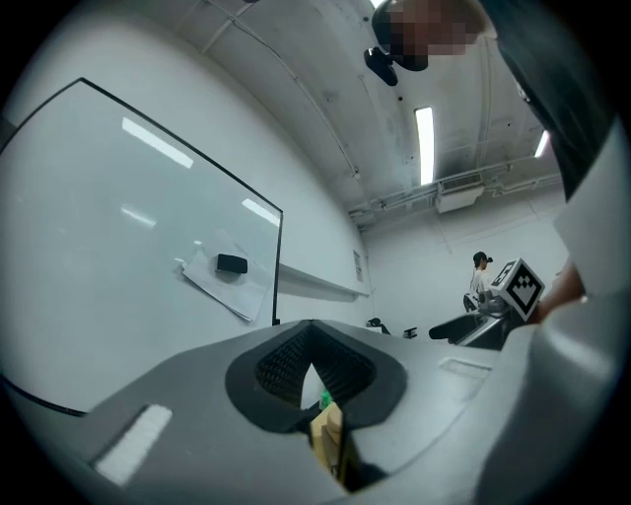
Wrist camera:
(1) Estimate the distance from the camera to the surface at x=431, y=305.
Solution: 237.1 cm
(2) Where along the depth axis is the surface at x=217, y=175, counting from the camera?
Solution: 51.5 cm
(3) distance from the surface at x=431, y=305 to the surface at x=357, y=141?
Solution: 318.6 cm
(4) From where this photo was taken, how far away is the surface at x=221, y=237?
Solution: 48.8 cm
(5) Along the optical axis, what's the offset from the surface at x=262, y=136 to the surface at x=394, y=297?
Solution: 166.6 cm
